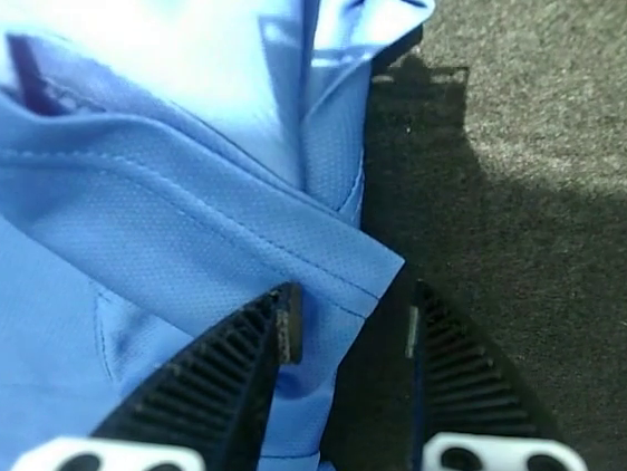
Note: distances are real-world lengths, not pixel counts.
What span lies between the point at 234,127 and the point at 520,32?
0.227ft

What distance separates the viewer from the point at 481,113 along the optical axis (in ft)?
0.41

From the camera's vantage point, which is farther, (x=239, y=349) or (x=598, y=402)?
(x=598, y=402)

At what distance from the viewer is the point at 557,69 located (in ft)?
0.39

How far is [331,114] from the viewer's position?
120 millimetres

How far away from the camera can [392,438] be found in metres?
0.20

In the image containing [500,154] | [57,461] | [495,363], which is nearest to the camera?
[57,461]

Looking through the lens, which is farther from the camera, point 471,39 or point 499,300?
point 499,300

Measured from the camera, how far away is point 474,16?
113 mm

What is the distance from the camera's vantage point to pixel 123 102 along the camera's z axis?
0.12 metres

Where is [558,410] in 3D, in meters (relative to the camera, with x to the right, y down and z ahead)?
(0.088, 0.063, 0.185)

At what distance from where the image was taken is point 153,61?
4.58 inches

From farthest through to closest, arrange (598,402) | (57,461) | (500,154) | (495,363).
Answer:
1. (598,402)
2. (500,154)
3. (495,363)
4. (57,461)

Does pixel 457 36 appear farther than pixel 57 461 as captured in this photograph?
Yes

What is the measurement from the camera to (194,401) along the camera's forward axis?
0.09 meters

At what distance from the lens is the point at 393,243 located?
15.0cm

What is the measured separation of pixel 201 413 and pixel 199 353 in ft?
0.05

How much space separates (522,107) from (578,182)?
0.03 metres

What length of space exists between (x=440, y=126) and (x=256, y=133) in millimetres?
47

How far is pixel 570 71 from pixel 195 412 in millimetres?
110

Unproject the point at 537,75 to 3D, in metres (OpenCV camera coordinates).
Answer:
(0.053, -0.038, 0.119)

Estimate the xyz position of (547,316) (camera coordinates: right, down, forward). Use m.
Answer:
(0.074, 0.026, 0.161)

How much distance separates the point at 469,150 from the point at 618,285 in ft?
0.22
